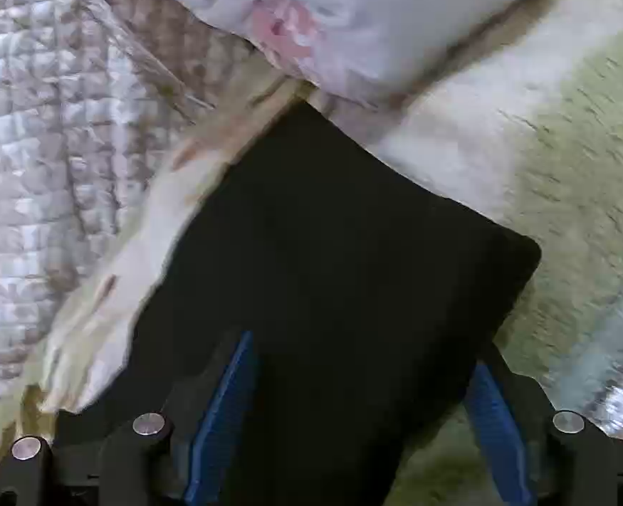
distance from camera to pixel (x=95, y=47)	437 mm
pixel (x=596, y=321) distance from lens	93 mm
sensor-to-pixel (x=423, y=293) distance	111 mm
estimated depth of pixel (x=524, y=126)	125 mm
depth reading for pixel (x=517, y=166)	122 mm
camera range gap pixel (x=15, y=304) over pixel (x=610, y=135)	404 mm
